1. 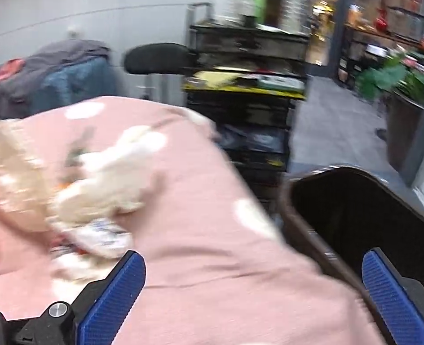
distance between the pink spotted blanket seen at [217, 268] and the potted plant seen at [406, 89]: 2245 mm
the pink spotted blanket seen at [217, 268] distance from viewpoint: 197 mm
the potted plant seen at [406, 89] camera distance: 1698 mm
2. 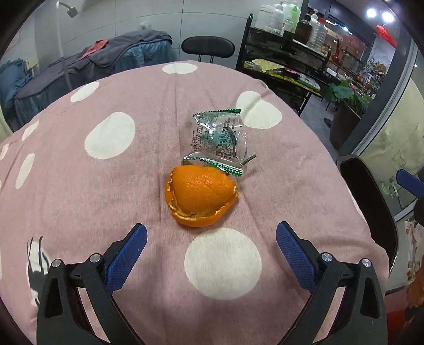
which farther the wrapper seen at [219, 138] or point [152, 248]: the wrapper seen at [219, 138]
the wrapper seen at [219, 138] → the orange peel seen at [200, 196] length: 61 mm
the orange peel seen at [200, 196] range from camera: 141 mm
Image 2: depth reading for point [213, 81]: 220 mm
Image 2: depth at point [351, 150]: 1164 mm
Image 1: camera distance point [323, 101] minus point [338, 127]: 615 mm
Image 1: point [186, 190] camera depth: 284 mm
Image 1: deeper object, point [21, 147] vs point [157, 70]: point [157, 70]
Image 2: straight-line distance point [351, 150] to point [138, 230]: 1813 mm
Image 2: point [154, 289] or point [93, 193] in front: point [154, 289]
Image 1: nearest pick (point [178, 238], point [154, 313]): point [154, 313]
